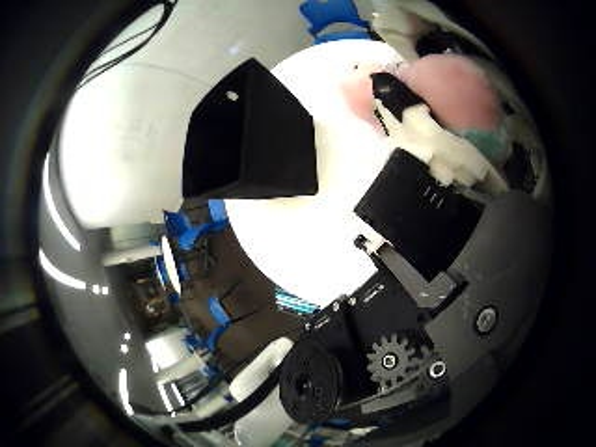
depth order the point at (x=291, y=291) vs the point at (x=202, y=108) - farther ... The point at (x=291, y=291)
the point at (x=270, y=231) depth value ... 53.0 cm
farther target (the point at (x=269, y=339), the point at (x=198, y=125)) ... The point at (x=269, y=339)
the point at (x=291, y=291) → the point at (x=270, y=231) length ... 24.4 cm
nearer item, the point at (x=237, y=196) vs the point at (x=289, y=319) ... The point at (x=237, y=196)
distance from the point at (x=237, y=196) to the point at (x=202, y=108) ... 33.0 cm
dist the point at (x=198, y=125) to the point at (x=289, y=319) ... 202.8 cm
